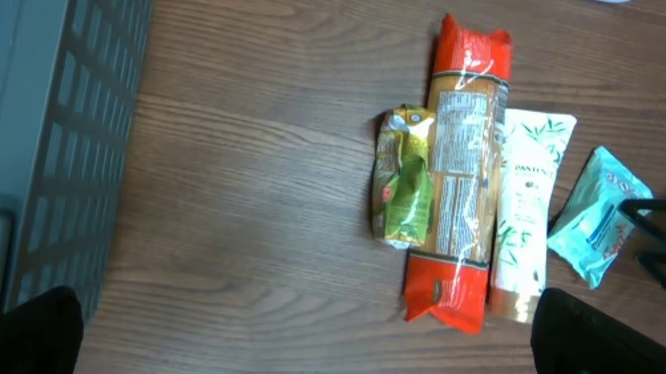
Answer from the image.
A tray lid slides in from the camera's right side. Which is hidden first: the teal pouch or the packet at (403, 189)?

the teal pouch

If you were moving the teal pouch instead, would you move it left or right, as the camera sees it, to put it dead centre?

left

